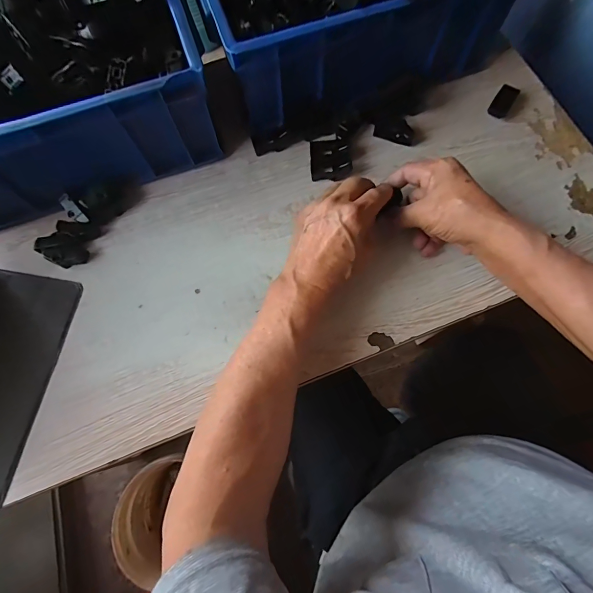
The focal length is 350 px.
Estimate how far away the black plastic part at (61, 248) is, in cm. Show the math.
Opposite edges: (37, 238), (88, 261)
Physical size ≈ 6.6 cm
Apparent size = √((88 - 37)² + (261 - 238)²) = 56 px
Distance = focal length × physical size / apparent size = 350 × 6.6 / 56 = 41.2 cm
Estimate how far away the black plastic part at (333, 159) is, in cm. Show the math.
Opposite edges: (336, 137), (336, 181)
Physical size ≈ 5.4 cm
Apparent size = 181 - 137 = 44 px
Distance = focal length × physical size / apparent size = 350 × 5.4 / 44 = 43.0 cm
